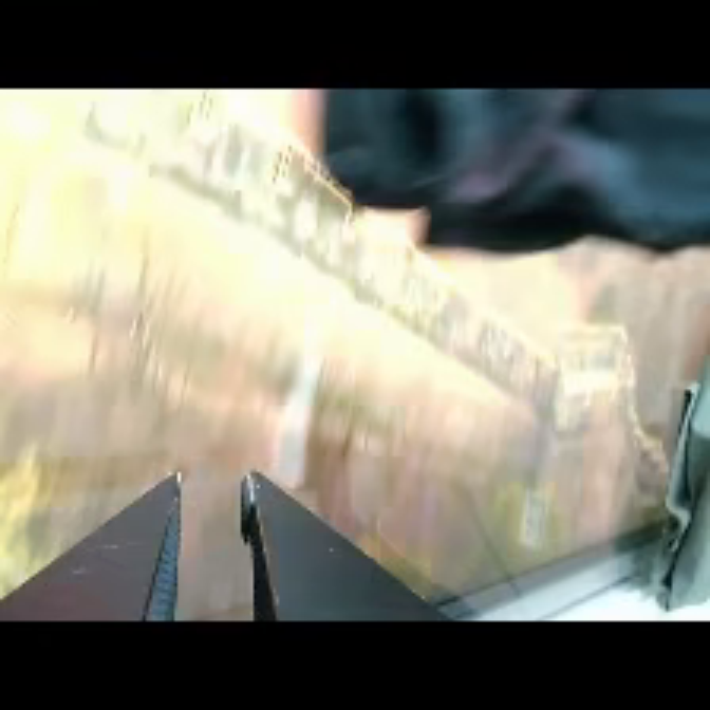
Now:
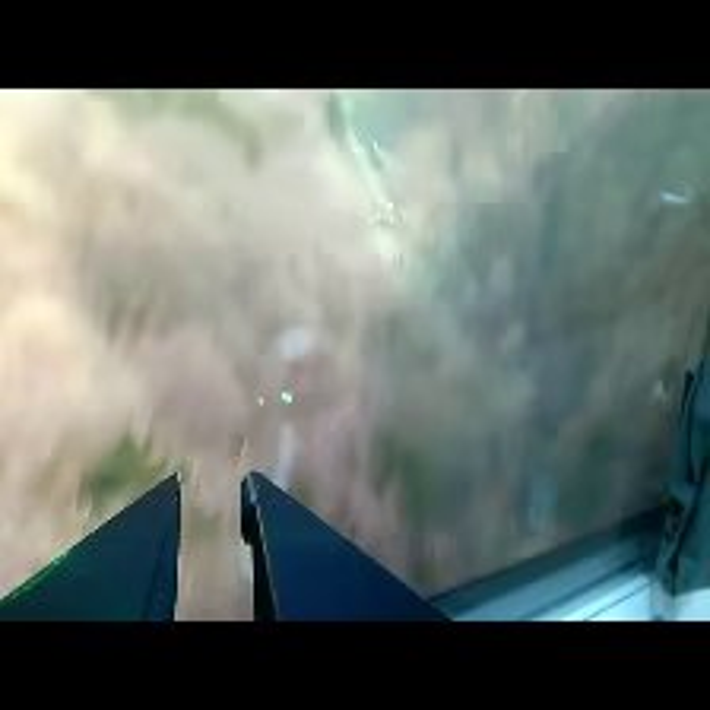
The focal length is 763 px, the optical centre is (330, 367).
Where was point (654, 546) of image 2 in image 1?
[649, 562]
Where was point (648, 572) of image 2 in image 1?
[642, 587]
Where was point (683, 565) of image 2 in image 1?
[676, 583]
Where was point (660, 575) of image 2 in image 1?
[655, 590]
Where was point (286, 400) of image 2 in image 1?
moved
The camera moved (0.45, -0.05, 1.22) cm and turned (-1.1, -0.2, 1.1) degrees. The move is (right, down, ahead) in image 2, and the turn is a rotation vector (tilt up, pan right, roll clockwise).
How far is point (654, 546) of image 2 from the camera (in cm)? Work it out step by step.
In image 1: (649, 562)
Lens distortion: small
Without the rotation = (649, 562) rotated by (1.1, 0.2, -1.1) degrees = (654, 541)
Shift in y = 541 - 546 = -5 px, too small to triangulate
Depth: about 53.9 cm
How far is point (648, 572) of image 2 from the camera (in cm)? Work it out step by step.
In image 1: (642, 587)
Lens distortion: small
Without the rotation = (642, 587) rotated by (1.1, 0.2, -1.1) degrees = (647, 566)
Shift in y = 566 - 572 = -6 px, too small to triangulate
Depth: about 54.2 cm
